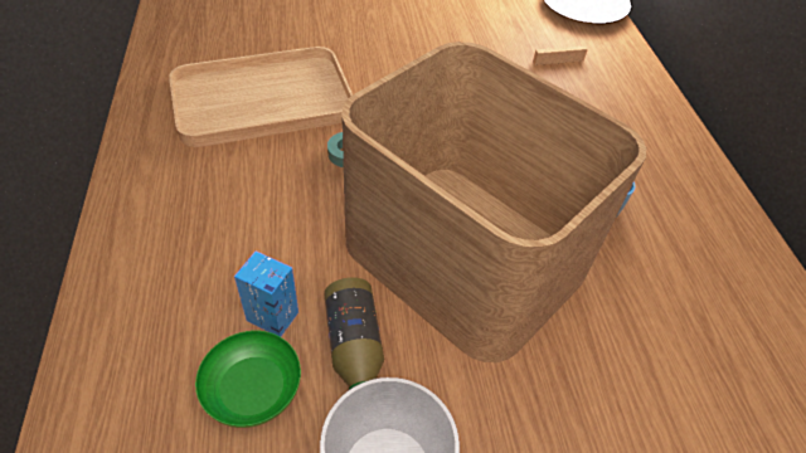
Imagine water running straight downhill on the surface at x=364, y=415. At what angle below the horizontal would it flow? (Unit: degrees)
about 77 deg
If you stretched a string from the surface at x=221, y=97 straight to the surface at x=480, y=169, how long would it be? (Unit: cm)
about 45.3 cm
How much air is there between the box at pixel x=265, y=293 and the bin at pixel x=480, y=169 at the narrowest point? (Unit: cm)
about 10.5 cm
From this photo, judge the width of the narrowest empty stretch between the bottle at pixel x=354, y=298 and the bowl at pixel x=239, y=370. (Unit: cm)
about 3.5 cm
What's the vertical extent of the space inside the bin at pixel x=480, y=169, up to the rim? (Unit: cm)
about 21.5 cm
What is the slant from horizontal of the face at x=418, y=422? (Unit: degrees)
about 77 deg
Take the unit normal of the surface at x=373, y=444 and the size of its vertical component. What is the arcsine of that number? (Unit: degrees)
about 90 deg
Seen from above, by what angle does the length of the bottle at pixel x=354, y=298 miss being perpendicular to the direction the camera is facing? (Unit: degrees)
about 79 deg
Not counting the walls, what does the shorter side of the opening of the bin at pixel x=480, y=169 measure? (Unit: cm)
about 21.5 cm
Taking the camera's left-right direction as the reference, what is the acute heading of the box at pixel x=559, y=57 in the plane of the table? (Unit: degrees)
about 12 deg
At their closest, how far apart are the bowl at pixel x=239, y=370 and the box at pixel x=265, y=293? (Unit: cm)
about 1.1 cm
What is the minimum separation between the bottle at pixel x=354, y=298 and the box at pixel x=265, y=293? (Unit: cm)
about 3.2 cm
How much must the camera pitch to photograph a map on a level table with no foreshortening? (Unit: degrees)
about 40 deg
